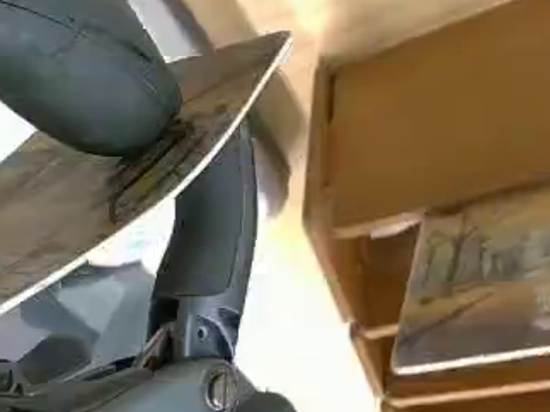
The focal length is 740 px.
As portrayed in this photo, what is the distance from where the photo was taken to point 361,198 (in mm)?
204

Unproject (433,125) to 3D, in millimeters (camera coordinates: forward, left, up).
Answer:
(210, -41, 22)

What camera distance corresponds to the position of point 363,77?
236mm

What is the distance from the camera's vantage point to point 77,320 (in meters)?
1.661

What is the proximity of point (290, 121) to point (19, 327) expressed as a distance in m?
1.608

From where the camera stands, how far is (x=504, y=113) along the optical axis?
0.201 meters

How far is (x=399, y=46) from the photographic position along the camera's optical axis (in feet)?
0.780

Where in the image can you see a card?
(19, 211)

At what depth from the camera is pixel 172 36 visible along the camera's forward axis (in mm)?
216

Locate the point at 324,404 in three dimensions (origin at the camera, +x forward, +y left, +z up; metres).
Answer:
(0.402, -0.024, -0.106)

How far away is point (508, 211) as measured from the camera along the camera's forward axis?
0.576 feet

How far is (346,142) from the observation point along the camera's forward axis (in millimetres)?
221
